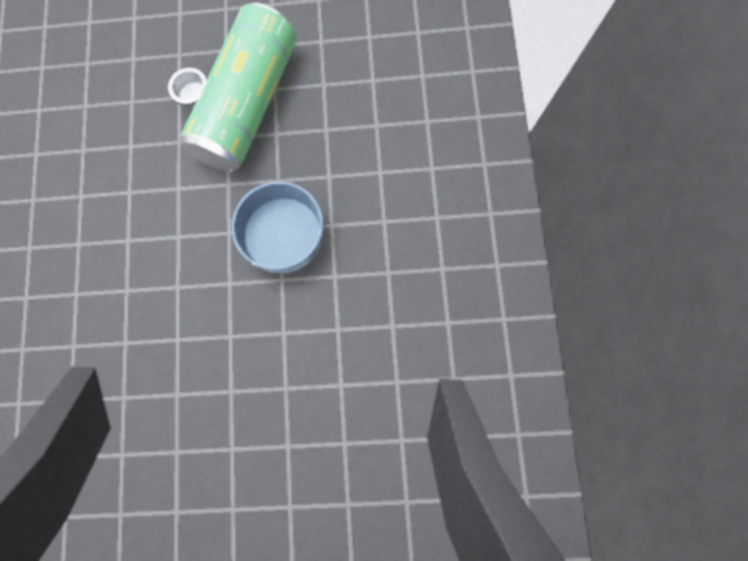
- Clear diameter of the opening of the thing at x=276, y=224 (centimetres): 6.9 centimeters
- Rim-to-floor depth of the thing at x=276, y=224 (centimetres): 2.7 centimeters
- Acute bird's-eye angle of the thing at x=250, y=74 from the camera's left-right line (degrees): 70°
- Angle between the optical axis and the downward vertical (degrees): 12°
